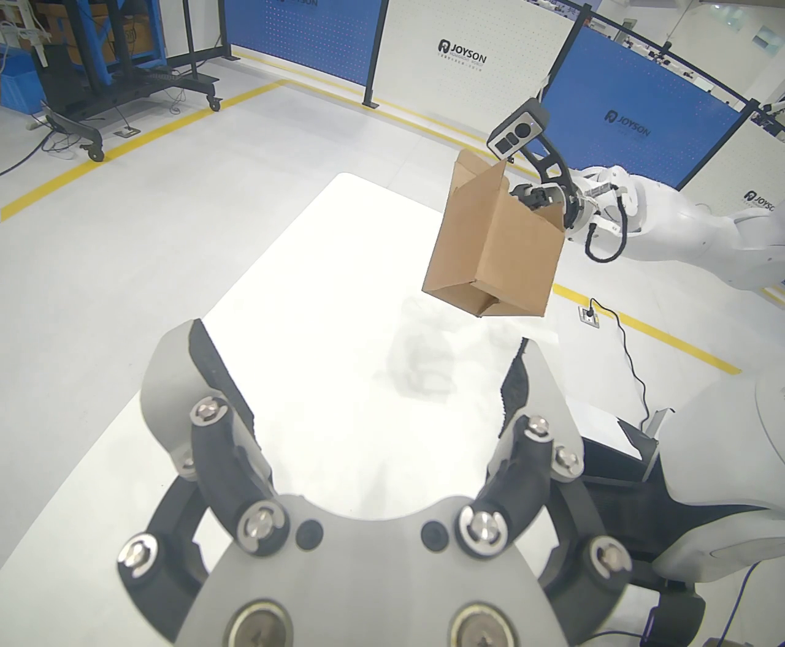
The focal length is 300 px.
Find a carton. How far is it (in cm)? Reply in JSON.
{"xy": [497, 244], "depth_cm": 22.2}
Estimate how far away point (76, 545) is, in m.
0.24
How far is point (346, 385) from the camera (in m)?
0.42
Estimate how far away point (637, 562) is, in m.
0.66
